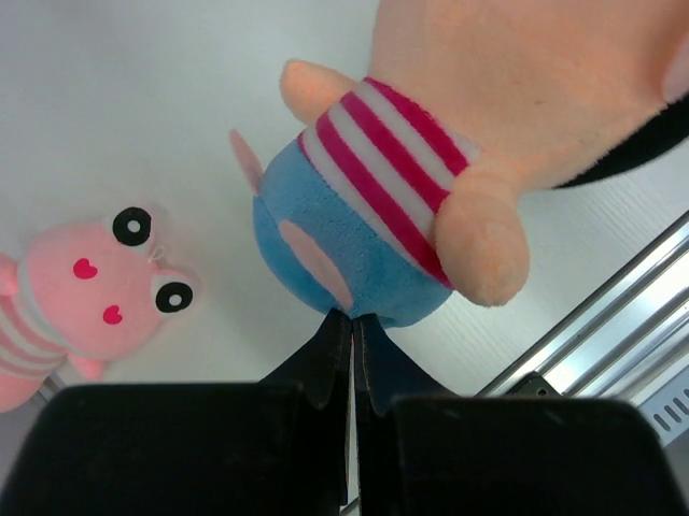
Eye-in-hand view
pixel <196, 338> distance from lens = 37.9 cm.
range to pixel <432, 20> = 11.1 cm.
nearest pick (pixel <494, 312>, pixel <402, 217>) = Pixel <402, 217>.
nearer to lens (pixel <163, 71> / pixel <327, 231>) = Pixel <327, 231>.
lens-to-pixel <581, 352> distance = 34.9 cm.
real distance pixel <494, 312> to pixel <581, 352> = 7.9 cm.
